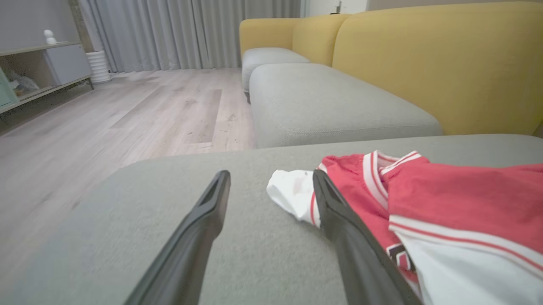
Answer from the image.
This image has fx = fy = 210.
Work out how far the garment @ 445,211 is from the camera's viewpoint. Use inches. 7.5 in
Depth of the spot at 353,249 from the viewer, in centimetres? 6.6 cm
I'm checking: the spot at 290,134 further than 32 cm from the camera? yes
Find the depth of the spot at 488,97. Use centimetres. 57.0 cm
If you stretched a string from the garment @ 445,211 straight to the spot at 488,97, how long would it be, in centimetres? 64.8 cm
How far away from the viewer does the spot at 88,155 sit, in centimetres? 111.9 cm
